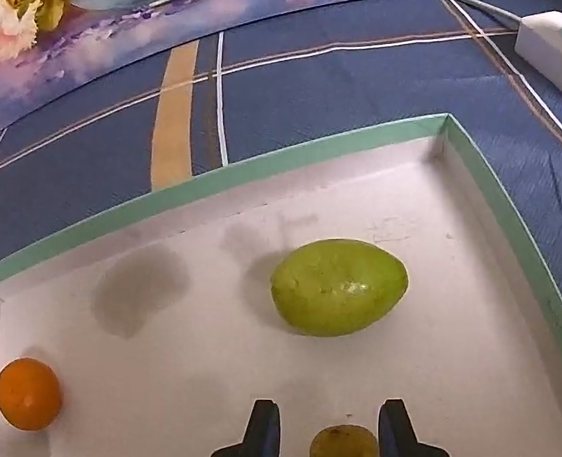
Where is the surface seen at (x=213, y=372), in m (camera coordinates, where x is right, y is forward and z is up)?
(-0.031, 0.180, -0.063)

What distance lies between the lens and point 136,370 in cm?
18.9

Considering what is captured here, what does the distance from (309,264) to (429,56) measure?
200mm

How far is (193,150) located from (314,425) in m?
0.171

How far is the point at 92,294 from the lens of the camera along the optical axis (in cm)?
21.9

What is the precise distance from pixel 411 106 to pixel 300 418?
0.619 ft

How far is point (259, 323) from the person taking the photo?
0.617 ft

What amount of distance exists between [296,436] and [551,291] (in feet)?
0.385

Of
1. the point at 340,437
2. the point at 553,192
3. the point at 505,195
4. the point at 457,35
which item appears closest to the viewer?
the point at 340,437

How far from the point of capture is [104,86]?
1.136 ft

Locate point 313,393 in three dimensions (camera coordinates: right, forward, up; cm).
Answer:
(1.3, 16.5, -6.7)

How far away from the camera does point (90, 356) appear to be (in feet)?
0.652

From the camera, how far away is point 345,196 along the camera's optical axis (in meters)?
0.217

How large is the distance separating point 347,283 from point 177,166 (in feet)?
0.458

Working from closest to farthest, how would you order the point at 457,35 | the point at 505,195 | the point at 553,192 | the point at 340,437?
1. the point at 340,437
2. the point at 505,195
3. the point at 553,192
4. the point at 457,35

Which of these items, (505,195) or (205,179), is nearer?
(505,195)

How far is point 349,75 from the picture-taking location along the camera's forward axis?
272 mm

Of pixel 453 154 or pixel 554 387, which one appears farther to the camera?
pixel 453 154

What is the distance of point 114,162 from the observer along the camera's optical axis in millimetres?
271

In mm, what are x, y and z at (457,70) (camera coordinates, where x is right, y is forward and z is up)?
(115, 262, 113)

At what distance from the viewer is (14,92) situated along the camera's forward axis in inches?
13.76

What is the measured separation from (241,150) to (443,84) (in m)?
0.136

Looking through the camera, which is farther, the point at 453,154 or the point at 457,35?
the point at 457,35
